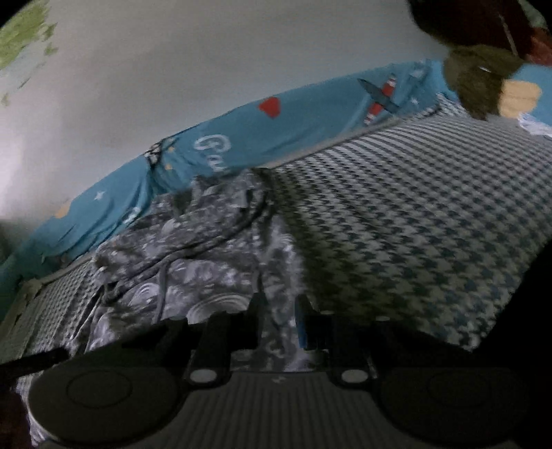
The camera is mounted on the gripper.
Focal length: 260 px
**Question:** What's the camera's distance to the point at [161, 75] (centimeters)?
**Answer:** 56.1 cm.

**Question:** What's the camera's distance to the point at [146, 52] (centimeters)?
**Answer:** 51.3 cm.

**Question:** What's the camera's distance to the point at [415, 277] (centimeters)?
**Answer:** 21.3 cm.

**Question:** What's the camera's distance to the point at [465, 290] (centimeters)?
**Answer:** 18.5 cm.

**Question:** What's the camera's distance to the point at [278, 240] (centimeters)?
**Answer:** 31.8 cm.

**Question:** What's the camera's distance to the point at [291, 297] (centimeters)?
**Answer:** 23.3 cm.

